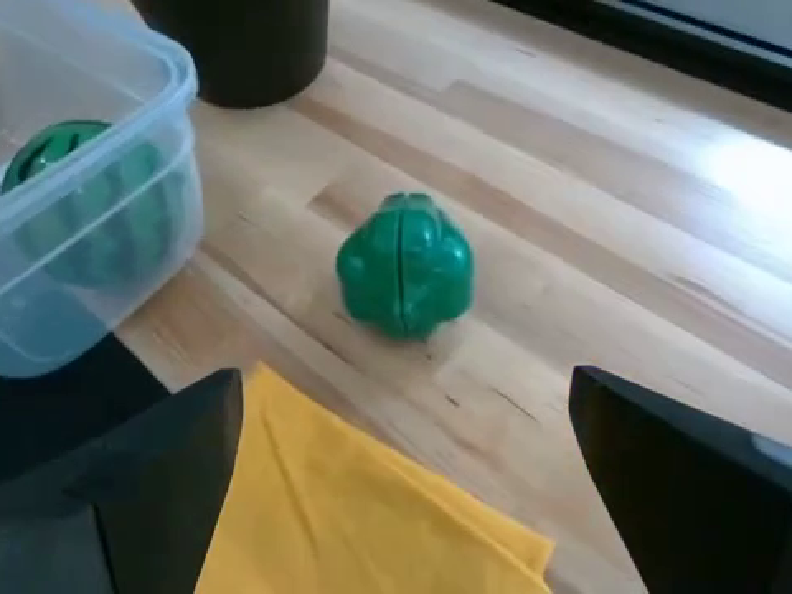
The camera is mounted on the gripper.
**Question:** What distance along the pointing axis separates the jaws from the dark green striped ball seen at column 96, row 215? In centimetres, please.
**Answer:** 6.7 centimetres or so.

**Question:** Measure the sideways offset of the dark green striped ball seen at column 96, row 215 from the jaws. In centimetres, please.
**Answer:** Something like 9.3 centimetres to the left.

